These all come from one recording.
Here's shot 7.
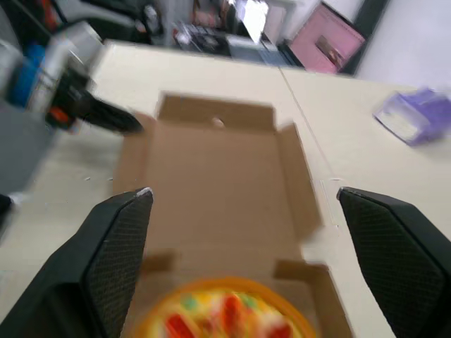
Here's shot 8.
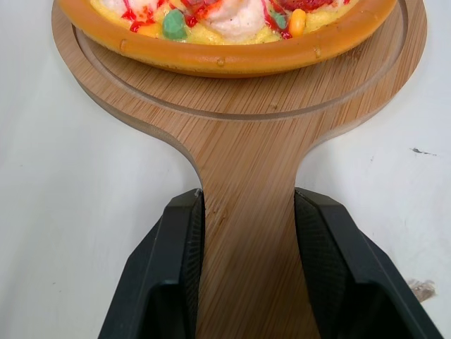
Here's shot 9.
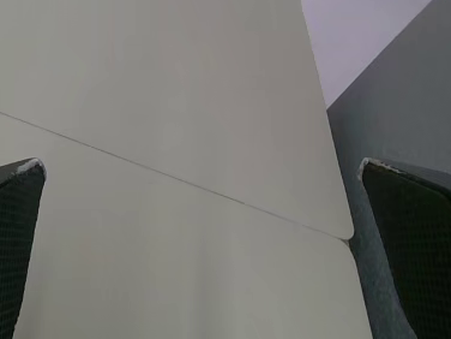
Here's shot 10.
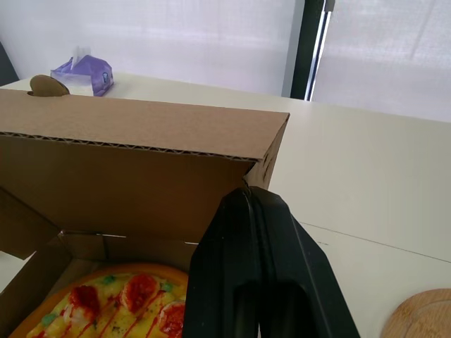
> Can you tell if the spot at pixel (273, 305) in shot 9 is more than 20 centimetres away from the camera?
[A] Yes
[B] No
A
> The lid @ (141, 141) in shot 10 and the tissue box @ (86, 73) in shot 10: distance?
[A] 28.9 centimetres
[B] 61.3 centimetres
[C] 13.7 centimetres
B
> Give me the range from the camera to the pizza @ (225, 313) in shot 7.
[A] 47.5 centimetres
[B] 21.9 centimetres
B
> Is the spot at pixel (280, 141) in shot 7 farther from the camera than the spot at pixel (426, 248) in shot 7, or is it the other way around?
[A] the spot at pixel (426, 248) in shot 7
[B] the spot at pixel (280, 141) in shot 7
B
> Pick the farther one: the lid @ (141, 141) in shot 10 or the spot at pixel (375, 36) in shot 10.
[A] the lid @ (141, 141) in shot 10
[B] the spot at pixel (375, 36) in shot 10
B
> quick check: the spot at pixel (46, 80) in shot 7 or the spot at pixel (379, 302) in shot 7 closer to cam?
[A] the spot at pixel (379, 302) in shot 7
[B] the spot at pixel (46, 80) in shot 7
A
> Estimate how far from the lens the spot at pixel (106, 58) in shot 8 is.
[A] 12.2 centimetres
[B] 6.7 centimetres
A
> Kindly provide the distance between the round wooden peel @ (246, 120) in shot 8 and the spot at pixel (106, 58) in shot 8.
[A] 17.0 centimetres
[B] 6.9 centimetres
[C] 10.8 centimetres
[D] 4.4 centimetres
B
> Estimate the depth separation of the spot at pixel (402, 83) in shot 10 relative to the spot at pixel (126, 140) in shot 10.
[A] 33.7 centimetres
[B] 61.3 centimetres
B
